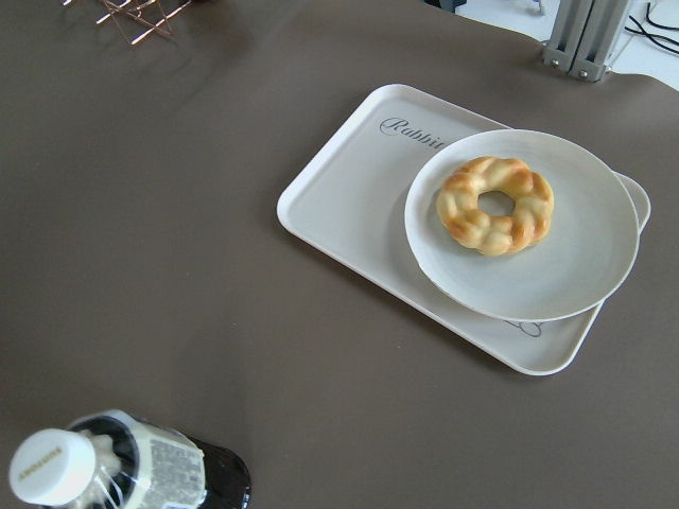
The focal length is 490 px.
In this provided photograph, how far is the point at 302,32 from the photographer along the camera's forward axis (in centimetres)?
64.1

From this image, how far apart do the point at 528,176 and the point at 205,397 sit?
353mm

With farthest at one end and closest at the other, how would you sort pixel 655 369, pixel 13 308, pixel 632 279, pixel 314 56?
pixel 314 56, pixel 13 308, pixel 632 279, pixel 655 369

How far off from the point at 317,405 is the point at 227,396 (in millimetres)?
80

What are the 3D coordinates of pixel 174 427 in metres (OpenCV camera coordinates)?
(-0.142, 0.150, 0.419)

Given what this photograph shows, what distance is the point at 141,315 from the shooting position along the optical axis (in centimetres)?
47.4

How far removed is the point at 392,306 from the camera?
445 mm

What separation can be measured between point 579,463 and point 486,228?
0.199 metres

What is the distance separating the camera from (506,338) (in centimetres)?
41.5

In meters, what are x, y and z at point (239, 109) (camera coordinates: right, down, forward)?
(-0.122, -0.172, 0.589)

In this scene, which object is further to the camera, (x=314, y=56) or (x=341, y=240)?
(x=314, y=56)

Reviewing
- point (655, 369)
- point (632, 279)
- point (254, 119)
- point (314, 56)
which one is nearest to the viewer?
point (655, 369)

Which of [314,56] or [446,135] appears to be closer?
[446,135]

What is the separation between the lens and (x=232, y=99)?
23.61 inches

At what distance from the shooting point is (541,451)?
14.73 inches

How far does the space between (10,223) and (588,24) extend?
2.145 feet

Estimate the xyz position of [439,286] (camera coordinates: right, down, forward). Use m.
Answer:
(0.086, 0.029, 0.425)

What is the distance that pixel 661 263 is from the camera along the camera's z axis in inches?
16.95

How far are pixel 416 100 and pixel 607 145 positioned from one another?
0.203 metres

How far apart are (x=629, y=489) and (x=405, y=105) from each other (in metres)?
0.416

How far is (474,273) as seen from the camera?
443 millimetres

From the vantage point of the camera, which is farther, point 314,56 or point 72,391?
point 314,56

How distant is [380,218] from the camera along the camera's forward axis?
0.488 meters
